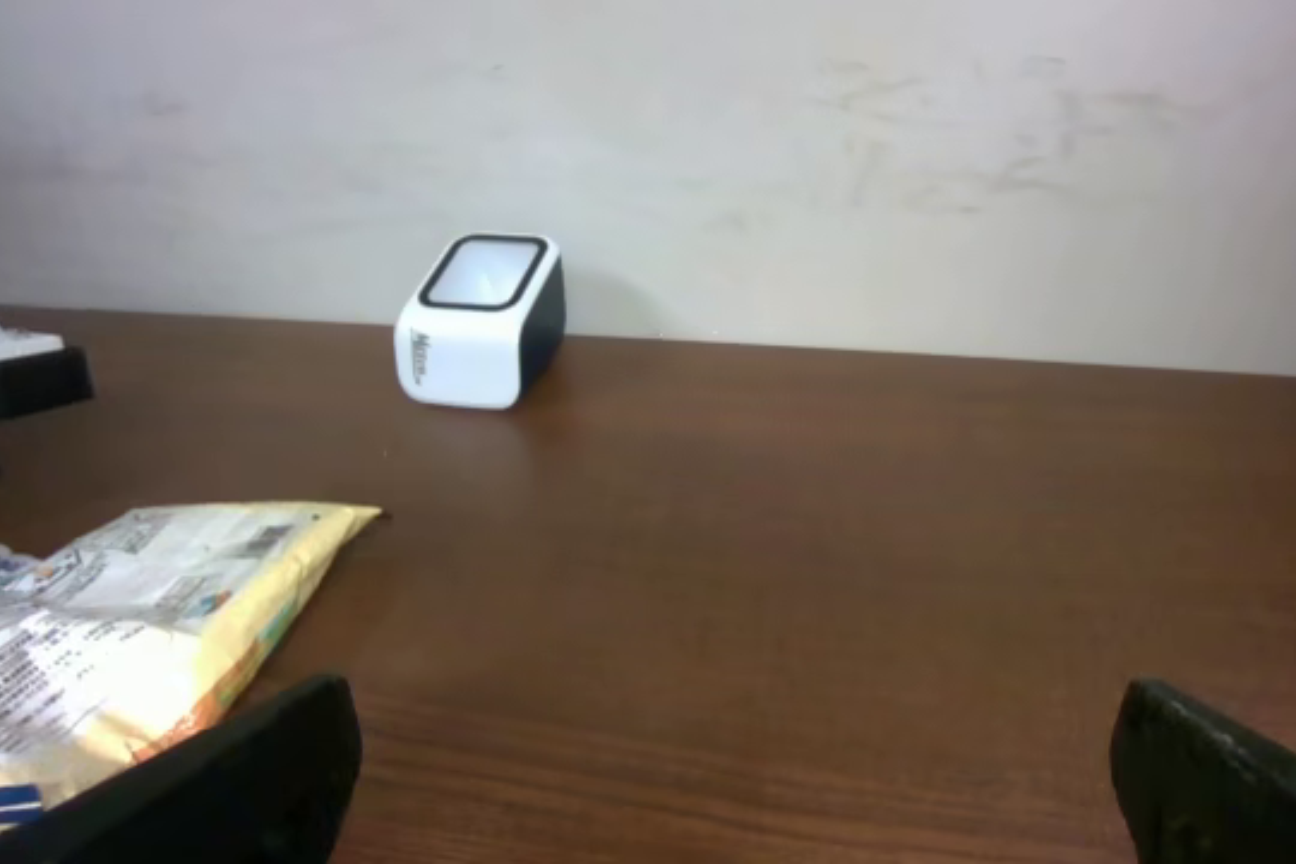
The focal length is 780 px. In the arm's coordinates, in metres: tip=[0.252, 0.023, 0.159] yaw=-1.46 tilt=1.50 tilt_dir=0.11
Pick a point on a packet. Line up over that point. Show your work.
Packet: pixel (138, 598)
Going straight down, the gripper lands: below the picture
Gap right in the picture: about -0.246 m
Gap up in the picture: about 0.174 m
Picture right, in the arm's axes = (cos(yaw), sin(yaw)) = (cos(-1.46), sin(-1.46)) = (0.111, -0.994)
Picture up, in the arm's axes = (-sin(yaw), cos(yaw)) = (0.994, 0.111)
Move = gap right * picture right + gap up * picture up = -0.246 * (0.111, -0.994) + 0.174 * (0.994, 0.111) = (0.146, 0.264) m
Target = tip + move = (0.252, 0.023) + (0.146, 0.264) = (0.398, 0.287) m
Distance to move = sqrt(0.146^2 + 0.264^2) = 0.302 m
Lined up to begin with (within 0.02 m)? 0.302 >= 0.02, so no
